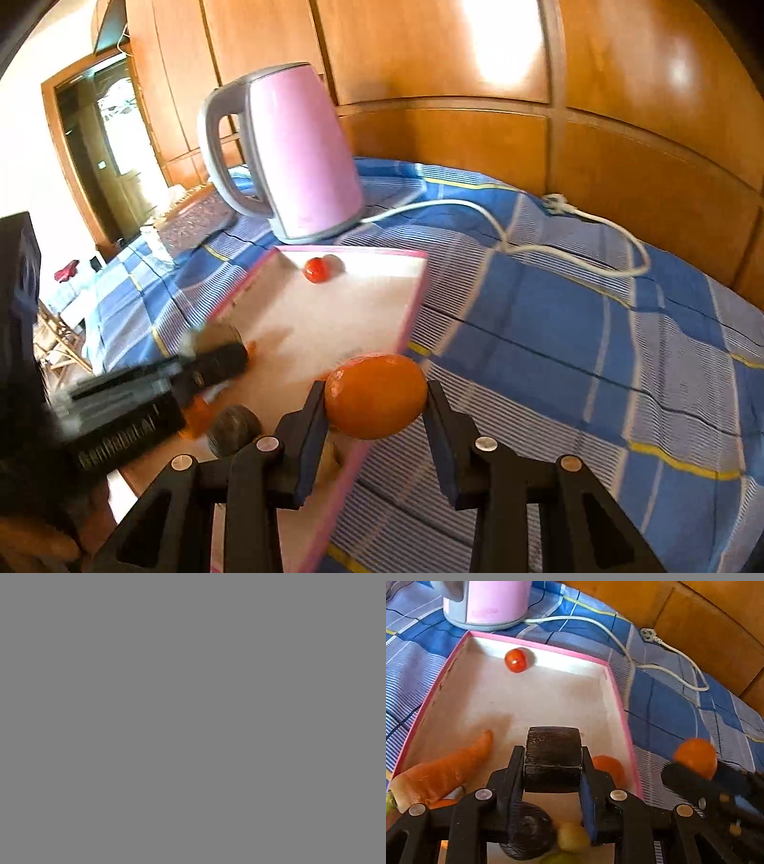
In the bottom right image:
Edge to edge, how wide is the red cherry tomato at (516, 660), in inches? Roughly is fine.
Around 1 inch.
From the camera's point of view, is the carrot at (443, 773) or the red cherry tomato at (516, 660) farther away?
The red cherry tomato.
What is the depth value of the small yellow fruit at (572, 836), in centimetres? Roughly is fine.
Around 13 centimetres.
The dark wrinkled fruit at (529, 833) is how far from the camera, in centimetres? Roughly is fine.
Around 12 centimetres.
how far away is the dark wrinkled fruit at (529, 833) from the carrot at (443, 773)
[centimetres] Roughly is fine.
Around 7 centimetres.
